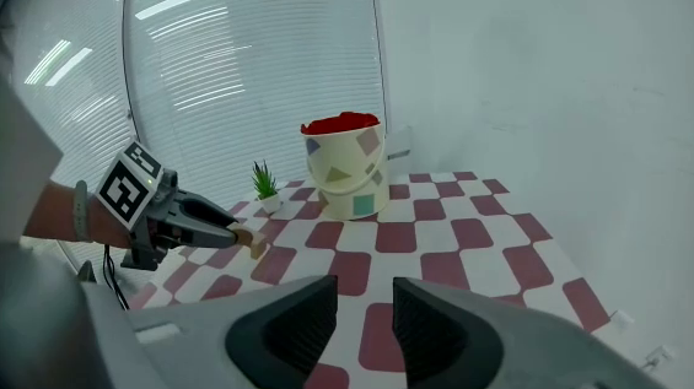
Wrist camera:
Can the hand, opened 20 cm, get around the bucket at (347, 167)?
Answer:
Yes
